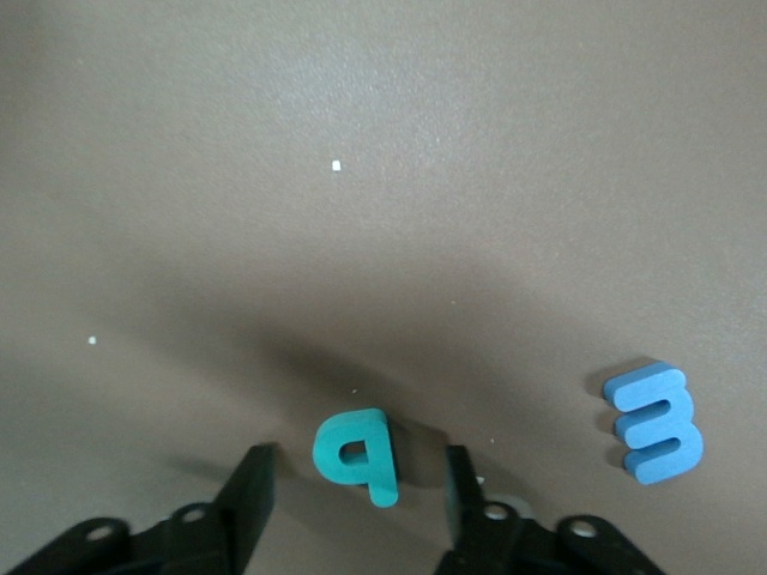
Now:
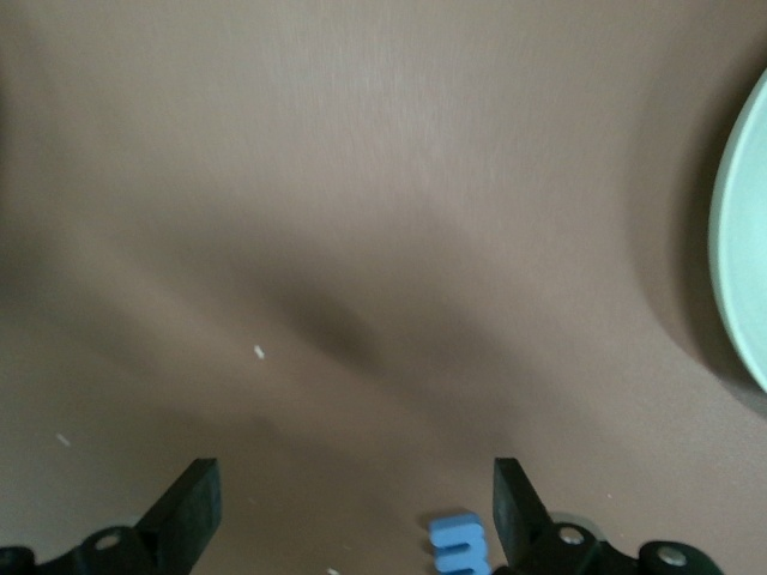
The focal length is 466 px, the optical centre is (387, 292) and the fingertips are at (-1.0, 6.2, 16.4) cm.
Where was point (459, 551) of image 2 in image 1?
[655, 413]
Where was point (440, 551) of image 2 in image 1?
[629, 417]
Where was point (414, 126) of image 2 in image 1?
out of view
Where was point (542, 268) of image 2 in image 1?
out of view
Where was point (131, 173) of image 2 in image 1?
out of view
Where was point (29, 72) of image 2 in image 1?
out of view
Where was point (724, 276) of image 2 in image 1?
out of view
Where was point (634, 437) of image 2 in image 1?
out of view
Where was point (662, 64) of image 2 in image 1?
out of view
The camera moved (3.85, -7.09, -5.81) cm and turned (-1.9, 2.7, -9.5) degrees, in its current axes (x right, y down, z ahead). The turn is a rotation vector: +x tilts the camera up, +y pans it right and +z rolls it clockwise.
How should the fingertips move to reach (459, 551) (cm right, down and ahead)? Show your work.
In image 1: (655, 413)
Lens distortion: small
With the camera's turn undone = (655, 413) rotated by (1.9, -2.7, 9.5) degrees = (603, 433)
Disparity in x = 603 - 459 = 144 px
Pixels from centre = 603 - 387 = 216 px
Depth = (focal length * move right - pixels from centre * move ahead) / disparity = (466 * 3.85 - 216 * (-5.81)) / 144 = (1794.1 - (-1254.96)) / 144 = 3049.06 / 144 = 21.2 cm
Right of the camera ~ 3.3 cm
Down from the camera ~ 12.0 cm
From the fingertips = (right, down, depth) - fingertips = (3.3, 12.0, 21.2) - (-1.0, 6.2, 16.4) = (4.3, 5.8, 4.8) cm
Between the fingers? no
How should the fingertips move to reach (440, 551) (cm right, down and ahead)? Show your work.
In image 1: (629, 417)
Lens distortion: small
With the camera's turn undone = (629, 417) rotated by (1.9, -2.7, 9.5) degrees = (578, 433)
Disparity in x = 578 - 440 = 138 px
Pixels from centre = 578 - 387 = 191 px
Depth = (focal length * move right - pixels from centre * move ahead) / disparity = (466 * 3.85 - 191 * (-5.81)) / 138 = (1794.1 - (-1109.71)) / 138 = 2903.81 / 138 = 21.0 cm
Right of the camera = (x - centre x) * depth / focal length = (440 - 387) * 21.0 / 466 = 2.4 cm
Down from the camera = (y - centre y) * depth / focal length = (551 - 292) * 21.0 / 466 = 11.7 cm
From the fingertips = (right, down, depth) - fingertips = (2.4, 11.7, 21.0) - (-1.0, 6.2, 16.4) = (3.4, 5.5, 4.6) cm
Between the fingers? no
